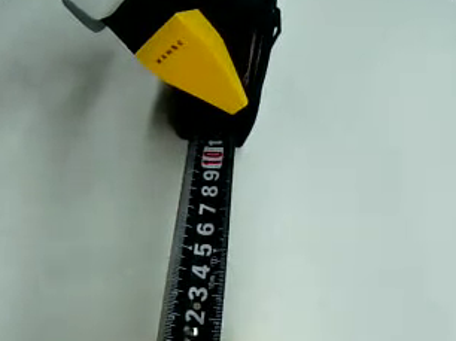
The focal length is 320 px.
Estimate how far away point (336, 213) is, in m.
0.158
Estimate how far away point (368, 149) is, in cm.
17.8
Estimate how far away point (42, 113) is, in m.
0.188
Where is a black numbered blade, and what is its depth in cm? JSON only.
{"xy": [190, 334], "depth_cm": 11.3}
